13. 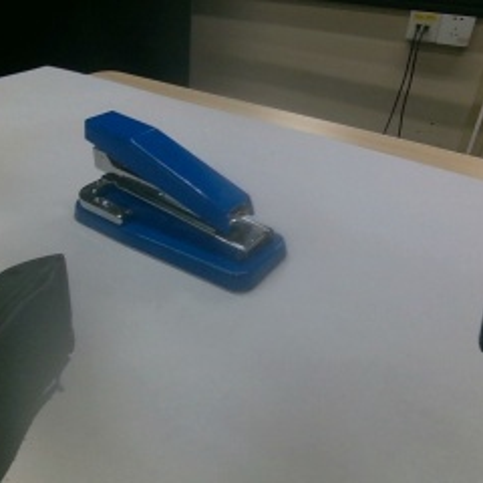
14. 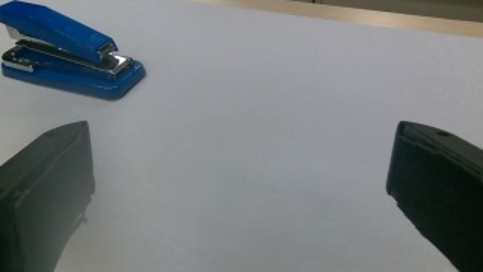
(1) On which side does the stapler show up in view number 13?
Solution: left
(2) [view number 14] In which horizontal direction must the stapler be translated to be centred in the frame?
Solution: right
